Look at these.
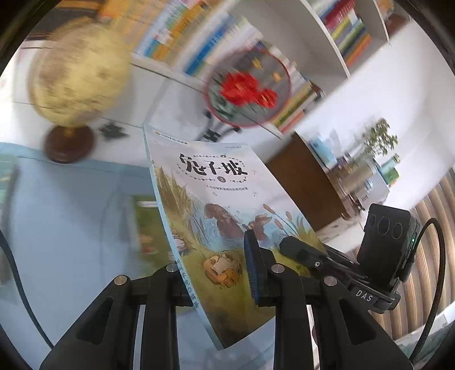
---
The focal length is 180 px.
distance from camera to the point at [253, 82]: 33.5 cm
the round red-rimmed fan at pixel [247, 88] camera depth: 34.6 cm
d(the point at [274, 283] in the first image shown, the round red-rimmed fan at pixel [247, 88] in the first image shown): 38.7 cm
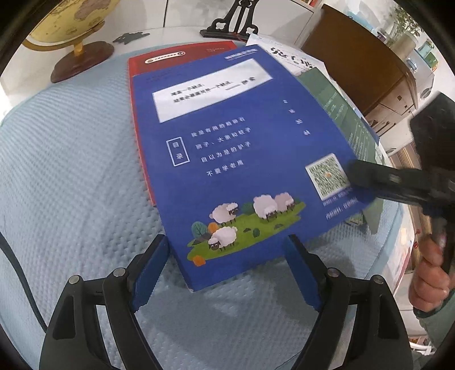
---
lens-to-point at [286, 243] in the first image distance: 14.4 cm
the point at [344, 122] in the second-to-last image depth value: 67.4 cm
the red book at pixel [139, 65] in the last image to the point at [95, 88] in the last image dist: 6.6 cm
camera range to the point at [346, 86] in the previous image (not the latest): 48.5 cm
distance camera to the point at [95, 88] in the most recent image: 15.0 cm
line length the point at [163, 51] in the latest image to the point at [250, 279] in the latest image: 30.1 cm
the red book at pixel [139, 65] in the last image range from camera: 17.0 cm
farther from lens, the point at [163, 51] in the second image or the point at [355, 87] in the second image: The point at [355, 87] in the second image
